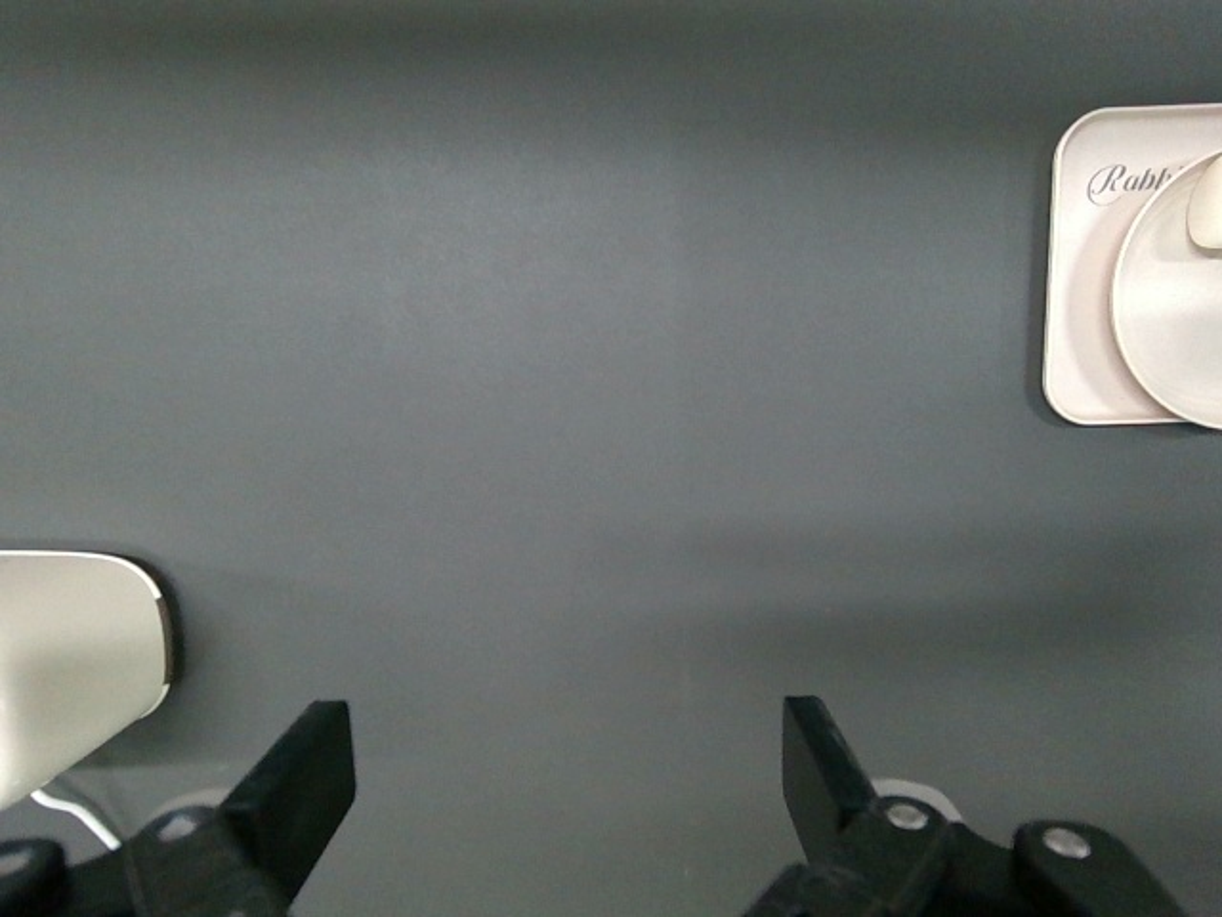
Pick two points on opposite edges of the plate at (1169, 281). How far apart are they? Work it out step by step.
Physical size: about 15.9 cm
Edge pixels: (1166, 184), (1166, 405)
Apparent size = 405 - 184 = 221 px
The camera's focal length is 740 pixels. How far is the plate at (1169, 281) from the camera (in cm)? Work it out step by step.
Distance = focal length * physical size / apparent size = 740 * 15.9 / 221 = 53.2 cm
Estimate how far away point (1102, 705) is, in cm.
58.1
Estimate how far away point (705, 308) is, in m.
0.54
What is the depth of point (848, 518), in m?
0.56
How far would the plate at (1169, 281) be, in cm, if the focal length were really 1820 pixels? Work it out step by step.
Distance = focal length * physical size / apparent size = 1820 * 15.9 / 221 = 130.9 cm
